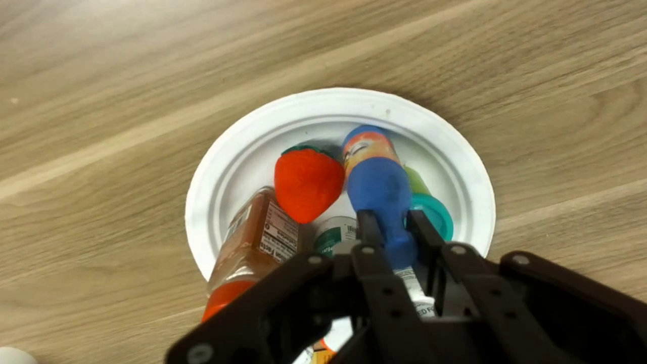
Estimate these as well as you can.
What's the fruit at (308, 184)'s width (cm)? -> The true width of the fruit at (308, 184) is 4.3 cm.
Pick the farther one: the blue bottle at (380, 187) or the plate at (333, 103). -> Comparing the blue bottle at (380, 187) with the plate at (333, 103), the object at greater depth is the plate.
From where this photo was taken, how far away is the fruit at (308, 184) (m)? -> The depth of the fruit at (308, 184) is 0.220 m.
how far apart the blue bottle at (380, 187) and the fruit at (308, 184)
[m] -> A straight line from the blue bottle at (380, 187) to the fruit at (308, 184) would be 0.058 m long.
